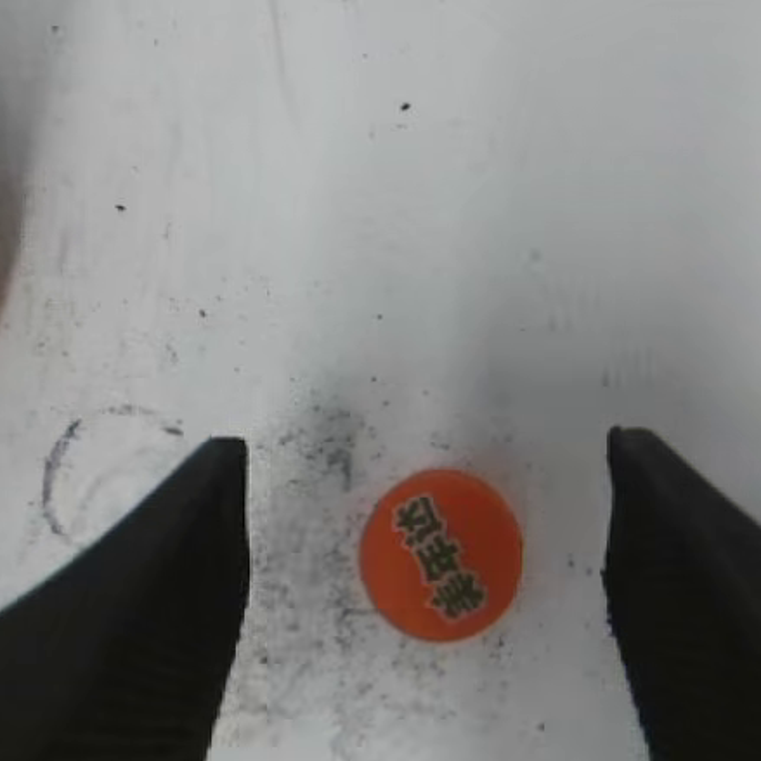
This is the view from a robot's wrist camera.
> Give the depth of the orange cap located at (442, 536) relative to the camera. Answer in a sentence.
Relative to the camera, the orange cap located at (442, 536) sits at a depth of 14.7 cm.
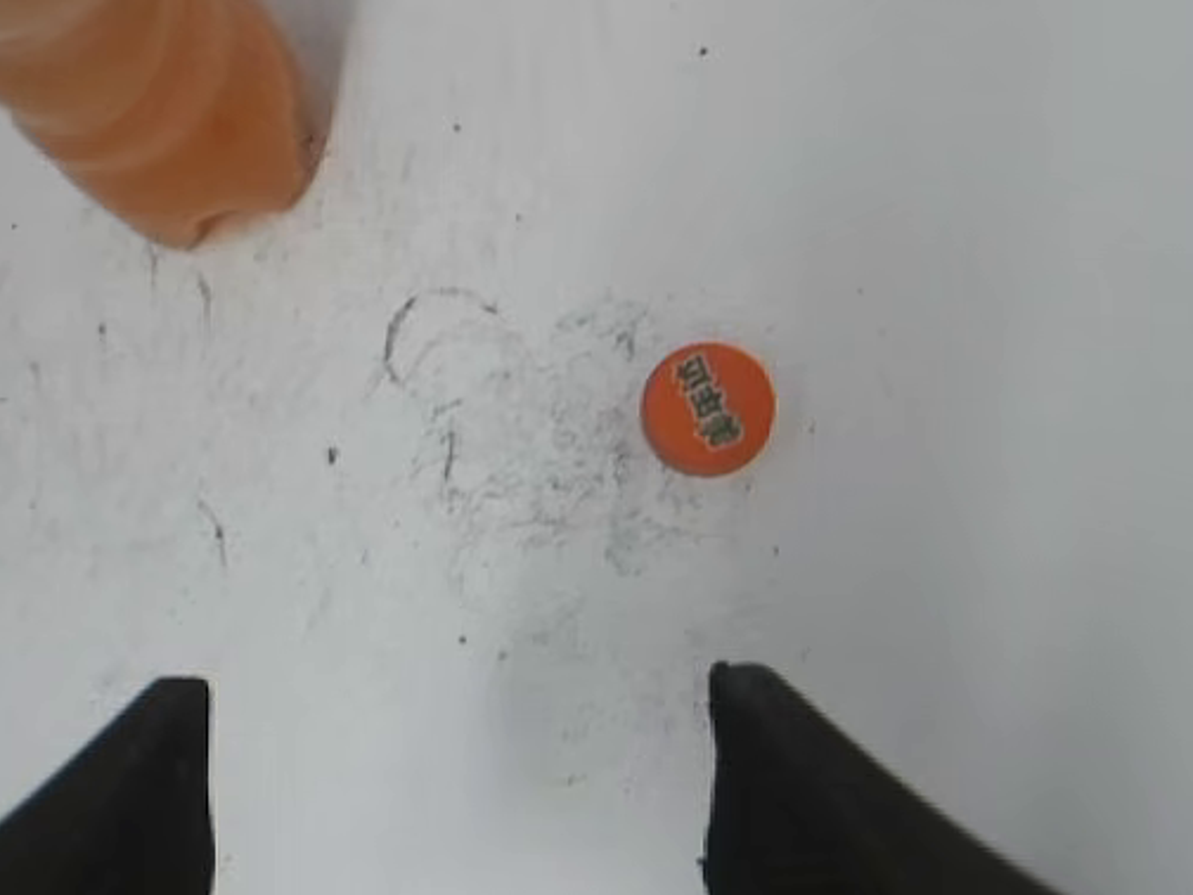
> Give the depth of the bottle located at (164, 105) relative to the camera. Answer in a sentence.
Relative to the camera, the bottle located at (164, 105) sits at a depth of 21.1 cm.
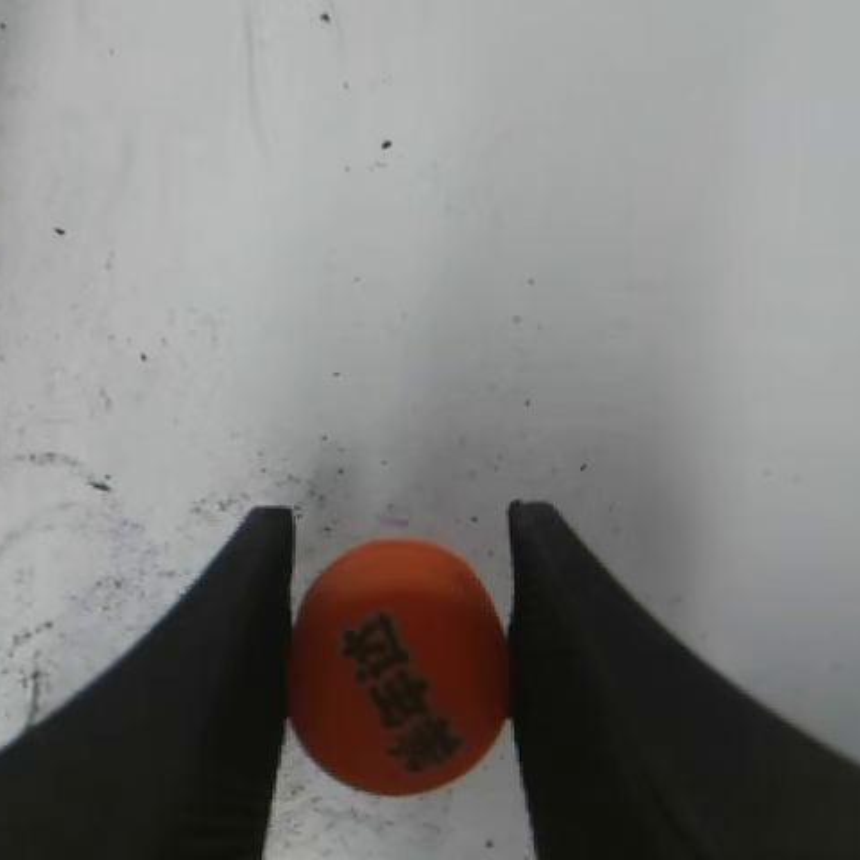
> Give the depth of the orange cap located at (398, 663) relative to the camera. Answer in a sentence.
Relative to the camera, the orange cap located at (398, 663) sits at a depth of 10.7 cm.
